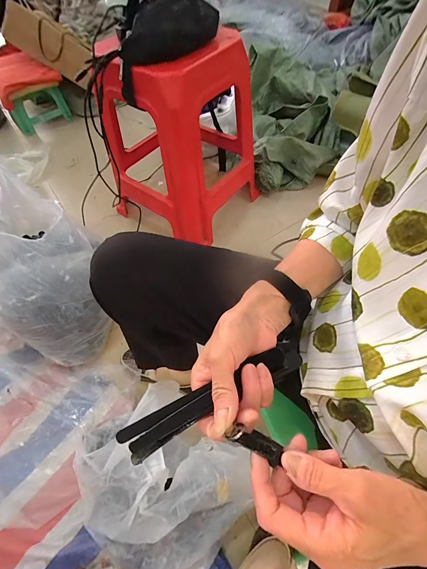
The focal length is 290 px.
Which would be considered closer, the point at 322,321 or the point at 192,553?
the point at 322,321

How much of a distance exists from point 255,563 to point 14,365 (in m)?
0.660

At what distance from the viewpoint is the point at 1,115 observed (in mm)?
1403

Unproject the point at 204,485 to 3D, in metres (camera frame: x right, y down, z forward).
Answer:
(-0.015, 0.344, 0.500)

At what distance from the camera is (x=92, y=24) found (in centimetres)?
154.3

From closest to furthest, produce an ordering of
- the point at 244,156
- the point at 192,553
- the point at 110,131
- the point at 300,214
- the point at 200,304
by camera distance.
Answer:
1. the point at 200,304
2. the point at 192,553
3. the point at 110,131
4. the point at 244,156
5. the point at 300,214

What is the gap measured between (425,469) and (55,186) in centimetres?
141.3

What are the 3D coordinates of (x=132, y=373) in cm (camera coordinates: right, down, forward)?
(-19.0, 20.9, 68.8)

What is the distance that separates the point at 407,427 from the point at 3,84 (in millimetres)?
1630

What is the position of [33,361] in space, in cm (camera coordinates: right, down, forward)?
(-46.3, 19.9, 75.0)

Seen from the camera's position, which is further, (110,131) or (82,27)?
(82,27)

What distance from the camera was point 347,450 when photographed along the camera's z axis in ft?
0.942

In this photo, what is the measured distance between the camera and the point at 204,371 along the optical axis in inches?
10.53

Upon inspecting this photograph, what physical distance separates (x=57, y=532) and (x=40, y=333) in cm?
39.0

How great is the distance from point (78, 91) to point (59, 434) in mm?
1619

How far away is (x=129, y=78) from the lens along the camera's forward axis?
2.184 ft

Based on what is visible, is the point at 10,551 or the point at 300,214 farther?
the point at 300,214

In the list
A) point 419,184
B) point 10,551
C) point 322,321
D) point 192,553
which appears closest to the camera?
point 419,184

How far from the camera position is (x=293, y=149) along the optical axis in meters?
1.059

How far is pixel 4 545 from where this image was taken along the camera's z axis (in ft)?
1.836

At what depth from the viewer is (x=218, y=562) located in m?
0.528

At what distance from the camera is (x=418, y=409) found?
0.220 meters

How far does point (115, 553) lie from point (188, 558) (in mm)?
146
